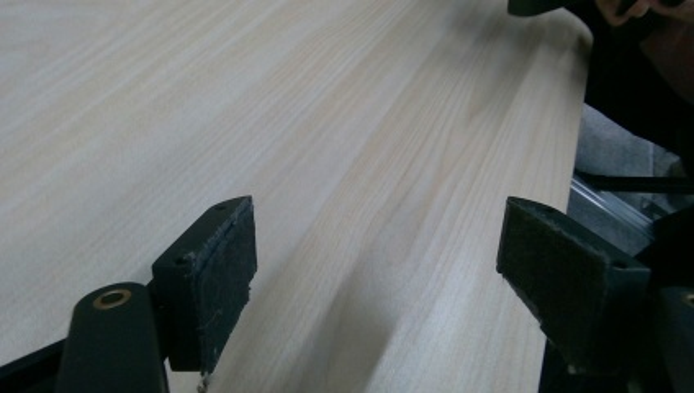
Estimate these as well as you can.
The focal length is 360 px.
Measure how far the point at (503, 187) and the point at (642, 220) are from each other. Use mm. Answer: 1356 millimeters.
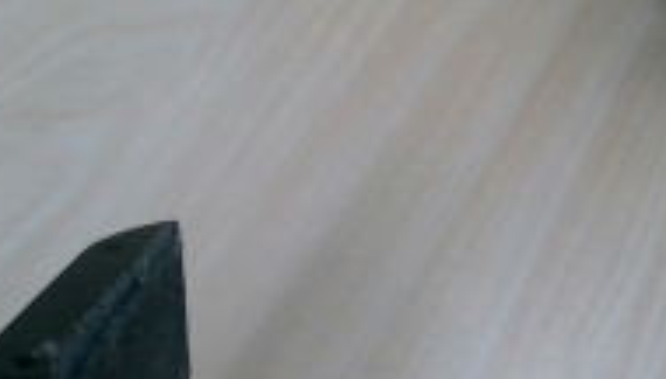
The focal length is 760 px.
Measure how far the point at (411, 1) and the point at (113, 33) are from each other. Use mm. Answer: 104 millimeters.
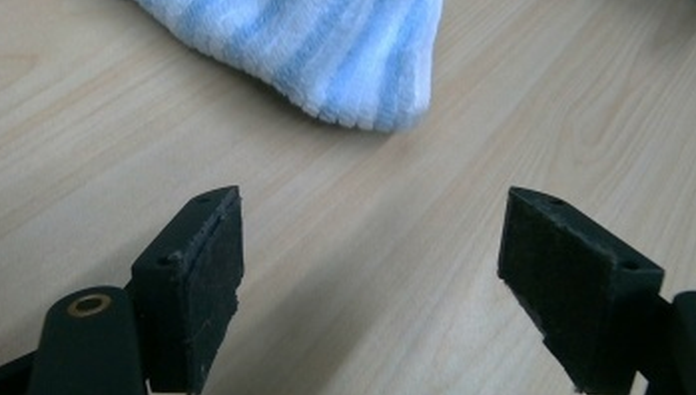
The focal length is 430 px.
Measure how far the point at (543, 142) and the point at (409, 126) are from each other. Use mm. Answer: 77 millimeters.
